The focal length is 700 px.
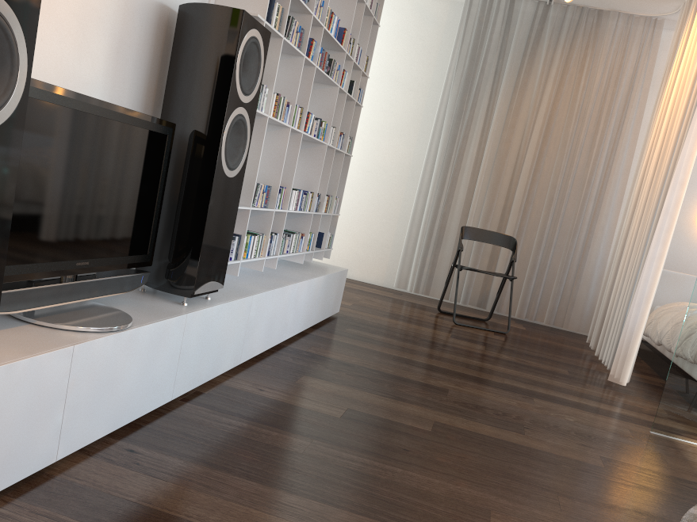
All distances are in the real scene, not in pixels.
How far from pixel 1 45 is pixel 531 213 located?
557cm

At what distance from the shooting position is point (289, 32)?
310 centimetres

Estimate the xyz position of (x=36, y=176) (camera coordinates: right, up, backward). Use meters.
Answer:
(-0.75, 0.20, -1.67)

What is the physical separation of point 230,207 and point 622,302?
3.26m

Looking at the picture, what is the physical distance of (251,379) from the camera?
287 cm

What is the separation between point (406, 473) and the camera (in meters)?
2.20

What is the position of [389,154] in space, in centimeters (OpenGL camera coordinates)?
(40, 104, -694)

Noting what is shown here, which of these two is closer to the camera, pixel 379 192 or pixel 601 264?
pixel 601 264

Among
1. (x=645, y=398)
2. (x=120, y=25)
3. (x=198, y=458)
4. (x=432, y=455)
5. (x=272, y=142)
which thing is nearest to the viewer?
(x=198, y=458)

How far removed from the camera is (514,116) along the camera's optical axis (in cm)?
634

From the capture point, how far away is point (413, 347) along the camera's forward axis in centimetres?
427

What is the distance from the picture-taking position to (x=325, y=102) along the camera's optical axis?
404 cm

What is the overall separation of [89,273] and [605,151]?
5210 mm

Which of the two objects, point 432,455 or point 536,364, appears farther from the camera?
point 536,364

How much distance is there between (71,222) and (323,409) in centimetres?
124

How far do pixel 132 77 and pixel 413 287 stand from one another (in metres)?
4.52

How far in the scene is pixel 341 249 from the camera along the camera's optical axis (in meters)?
7.09

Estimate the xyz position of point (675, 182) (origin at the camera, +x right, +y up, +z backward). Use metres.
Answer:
(1.89, 0.45, -4.15)

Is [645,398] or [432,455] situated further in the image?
[645,398]

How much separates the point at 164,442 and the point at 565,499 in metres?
1.31

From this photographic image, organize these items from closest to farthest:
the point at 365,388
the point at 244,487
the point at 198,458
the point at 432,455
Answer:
1. the point at 244,487
2. the point at 198,458
3. the point at 432,455
4. the point at 365,388

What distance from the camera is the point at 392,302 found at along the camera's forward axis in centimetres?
601

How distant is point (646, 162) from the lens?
17.4ft
